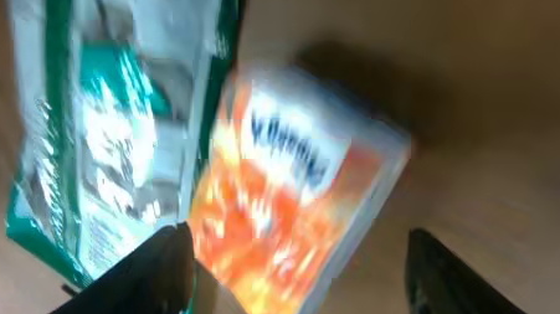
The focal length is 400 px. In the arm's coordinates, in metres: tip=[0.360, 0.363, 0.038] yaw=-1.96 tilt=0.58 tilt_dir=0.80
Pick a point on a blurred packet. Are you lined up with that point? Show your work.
Blurred packet: pixel (292, 190)
Going straight down, the gripper lands at: (326, 213)
Gap right in the image: about -0.010 m
Gap up in the image: about 0.004 m
Image right, in the arm's axes = (cos(yaw), sin(yaw)) = (cos(-1.96), sin(-1.96)) = (-0.379, -0.925)
Image up, in the arm's axes = (-sin(yaw), cos(yaw)) = (0.925, -0.379)
Move = gap right * image right + gap up * image up = -0.010 * (-0.379, -0.925) + 0.004 * (0.925, -0.379) = (0.007, 0.008) m
Target = tip + move = (0.360, 0.363) + (0.007, 0.008) = (0.367, 0.371) m
Distance to move = sqrt(0.007^2 + 0.008^2) = 0.011 m
Lined up (within 0.02 m)? 0.011 < 0.02, so yes
